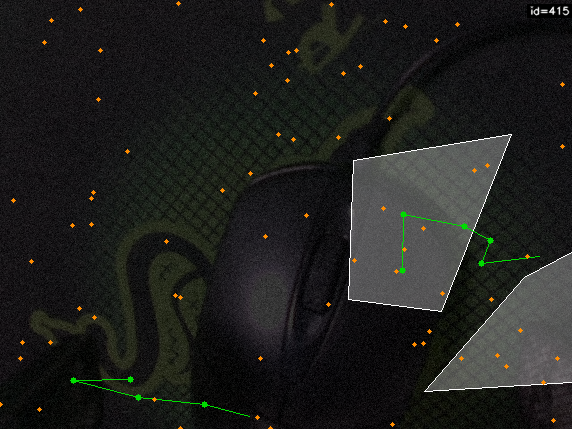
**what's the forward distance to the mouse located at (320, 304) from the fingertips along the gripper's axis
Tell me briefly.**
0.5 in or so.

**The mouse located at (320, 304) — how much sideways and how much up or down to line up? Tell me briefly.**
Move 0.2 in right and 0.2 in up.

